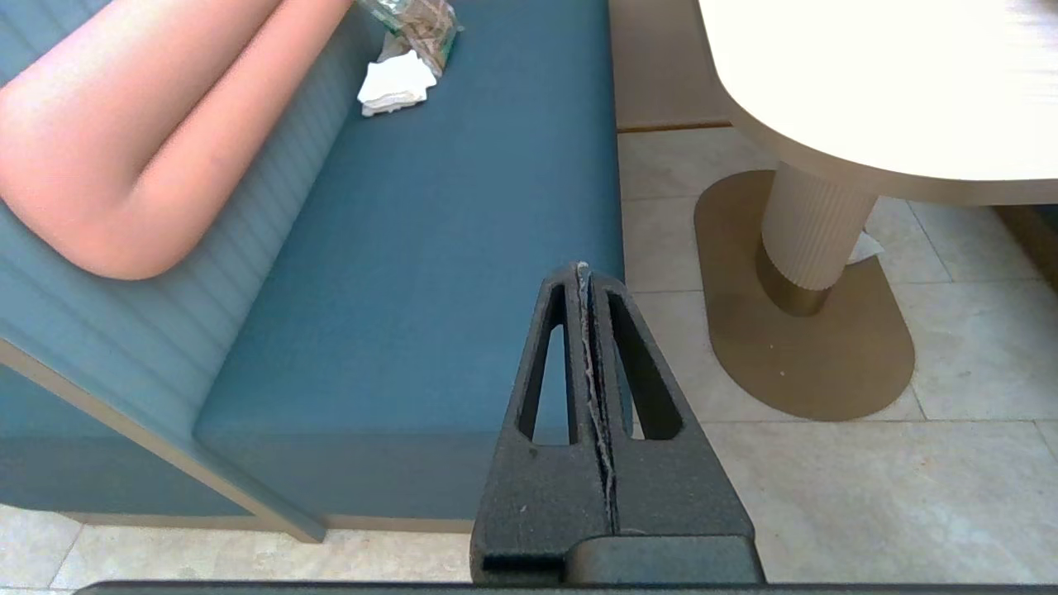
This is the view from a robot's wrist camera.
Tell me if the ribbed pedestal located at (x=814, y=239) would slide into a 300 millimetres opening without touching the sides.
No.

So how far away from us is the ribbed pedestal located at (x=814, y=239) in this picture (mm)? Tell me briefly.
About 997 millimetres from the camera.

